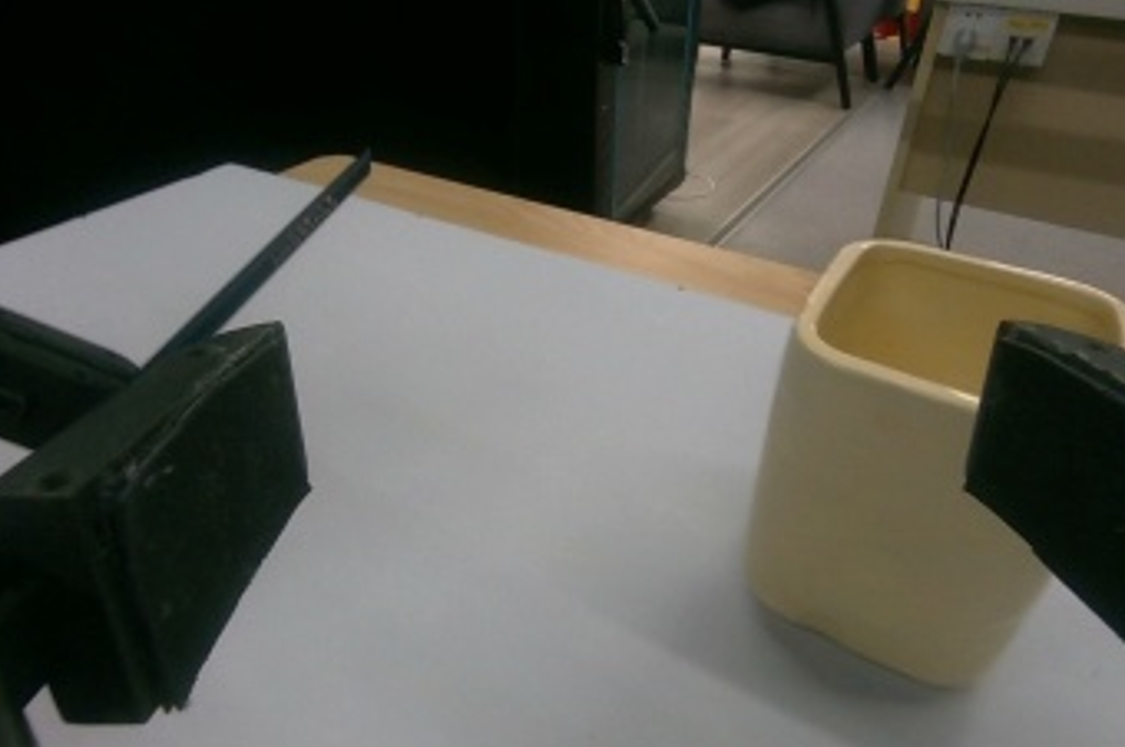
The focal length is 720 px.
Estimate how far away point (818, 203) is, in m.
2.214
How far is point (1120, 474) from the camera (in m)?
0.075
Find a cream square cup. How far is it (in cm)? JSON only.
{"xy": [885, 560], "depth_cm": 20.0}
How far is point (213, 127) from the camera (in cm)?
124.5
